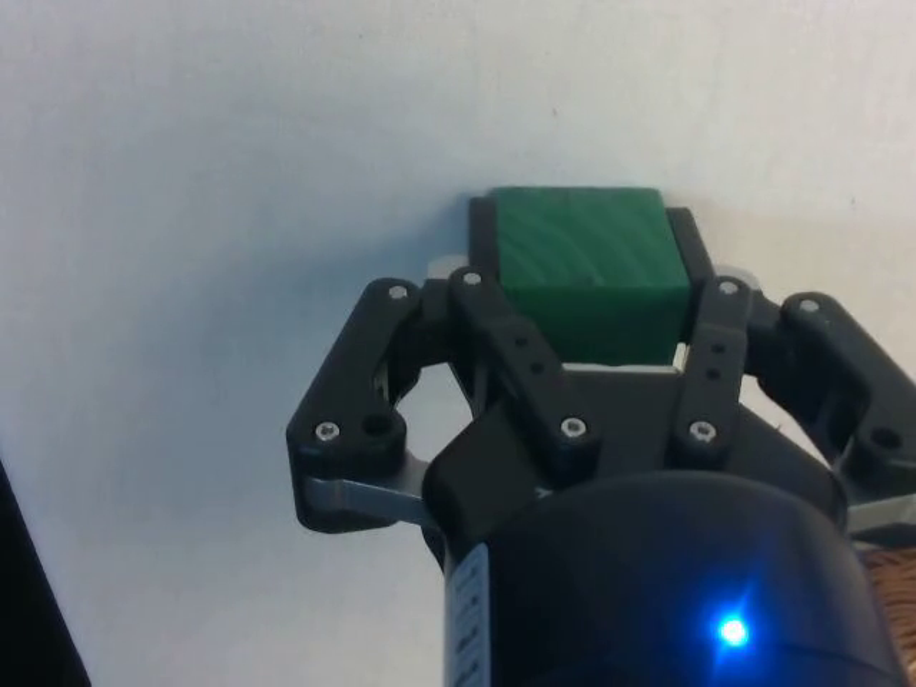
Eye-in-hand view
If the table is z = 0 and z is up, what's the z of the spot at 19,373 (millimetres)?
0 millimeters
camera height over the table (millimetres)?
224 millimeters
